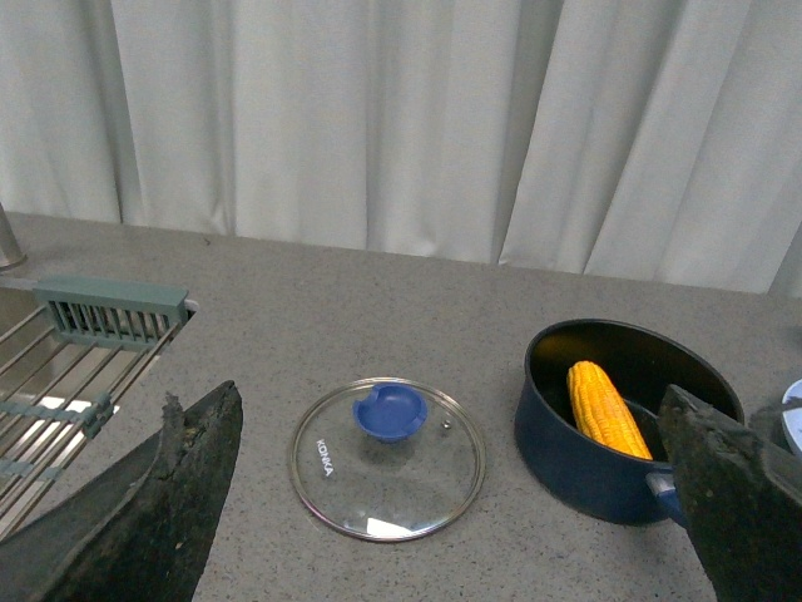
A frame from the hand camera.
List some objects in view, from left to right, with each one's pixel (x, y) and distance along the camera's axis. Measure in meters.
1. dish drying rack: [85, 343]; 0.651 m
2. glass pot lid: [386, 459]; 0.432 m
3. dark blue pot: [593, 479]; 0.373 m
4. yellow corn cob: [599, 411]; 0.416 m
5. white curtain: [652, 139]; 0.605 m
6. white bowl: [792, 419]; 0.479 m

